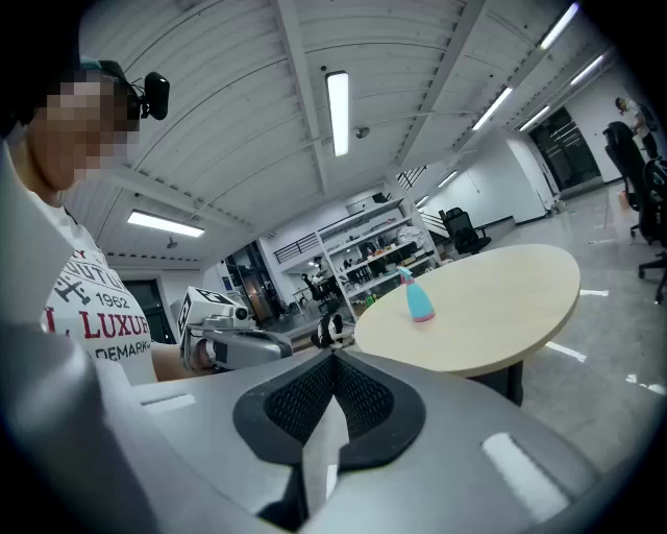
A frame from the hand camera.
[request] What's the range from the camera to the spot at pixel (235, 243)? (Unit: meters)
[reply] 3.38 meters.
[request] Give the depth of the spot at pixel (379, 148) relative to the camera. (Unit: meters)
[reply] 2.57 meters.
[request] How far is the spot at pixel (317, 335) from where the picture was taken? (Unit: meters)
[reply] 2.55 meters.
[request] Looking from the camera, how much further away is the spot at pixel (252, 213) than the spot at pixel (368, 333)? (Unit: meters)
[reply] 2.25 meters.
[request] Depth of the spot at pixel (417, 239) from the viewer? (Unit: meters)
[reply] 2.72 meters.
